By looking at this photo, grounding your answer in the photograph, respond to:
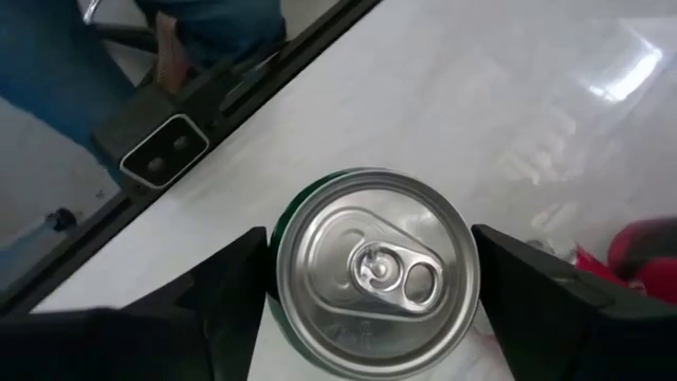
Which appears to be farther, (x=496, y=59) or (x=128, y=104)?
(x=496, y=59)

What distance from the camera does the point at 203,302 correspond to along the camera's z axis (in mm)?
63

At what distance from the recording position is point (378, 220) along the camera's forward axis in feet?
0.278

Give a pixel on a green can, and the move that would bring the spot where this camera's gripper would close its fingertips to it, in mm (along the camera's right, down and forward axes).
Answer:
(369, 269), offset (-3, 0, -27)

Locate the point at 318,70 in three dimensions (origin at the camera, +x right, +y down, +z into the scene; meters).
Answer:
(-0.011, -0.080, 0.228)

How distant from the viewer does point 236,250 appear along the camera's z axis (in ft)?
0.288

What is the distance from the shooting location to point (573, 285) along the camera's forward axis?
2.64 inches

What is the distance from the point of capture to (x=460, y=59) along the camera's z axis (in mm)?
231

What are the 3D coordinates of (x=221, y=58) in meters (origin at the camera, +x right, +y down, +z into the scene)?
(-0.067, -0.078, 0.202)

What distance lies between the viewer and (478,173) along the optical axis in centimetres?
21.5

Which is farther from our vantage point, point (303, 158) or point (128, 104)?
point (303, 158)

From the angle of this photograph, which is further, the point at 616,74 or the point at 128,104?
the point at 616,74

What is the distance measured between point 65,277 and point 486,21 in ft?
1.023

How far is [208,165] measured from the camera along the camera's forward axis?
215 mm

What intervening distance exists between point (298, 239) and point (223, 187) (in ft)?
0.468

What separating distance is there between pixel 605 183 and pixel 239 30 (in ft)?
0.813

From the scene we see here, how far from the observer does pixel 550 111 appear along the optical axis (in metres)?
0.224

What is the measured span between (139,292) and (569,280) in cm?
20.9
